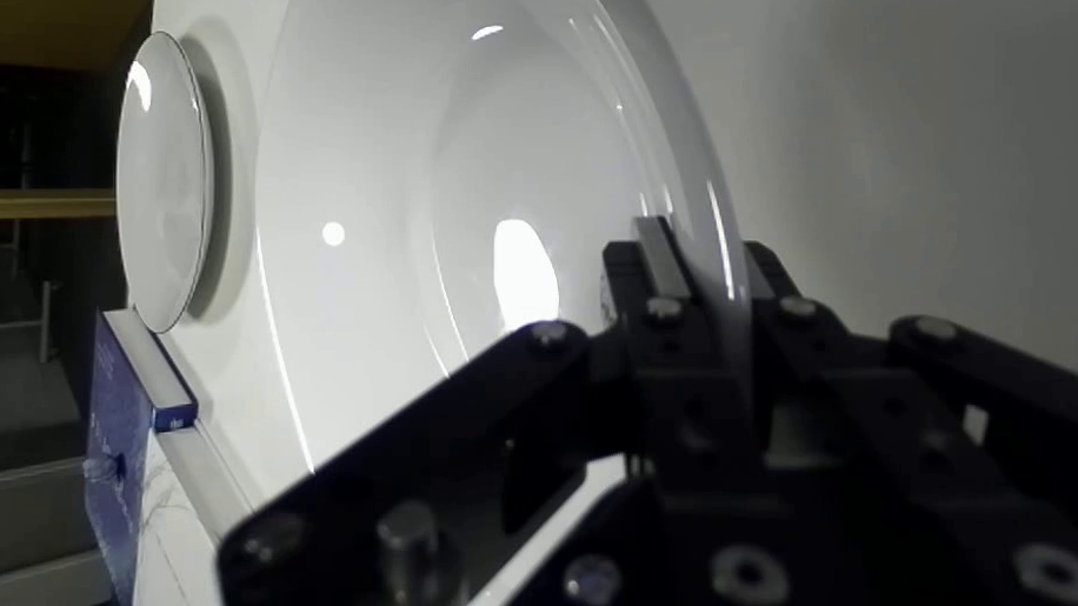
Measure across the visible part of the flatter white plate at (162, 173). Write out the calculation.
Real size ≈ 22.6 cm
Opposite edges: (164, 33), (164, 331)
Size in pixels = 331 - 33 = 298 px
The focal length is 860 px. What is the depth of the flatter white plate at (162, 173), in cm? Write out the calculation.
Depth = focal length × real size / size in pixels = 860 × 22.6 / 298 = 65.2 cm
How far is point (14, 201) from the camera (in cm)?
239.2
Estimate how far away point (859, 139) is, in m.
0.248
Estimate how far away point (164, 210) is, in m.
0.690
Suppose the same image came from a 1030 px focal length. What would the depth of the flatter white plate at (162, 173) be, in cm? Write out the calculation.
Depth = focal length × real size / size in pixels = 1030 × 22.6 / 298 = 78.1 cm
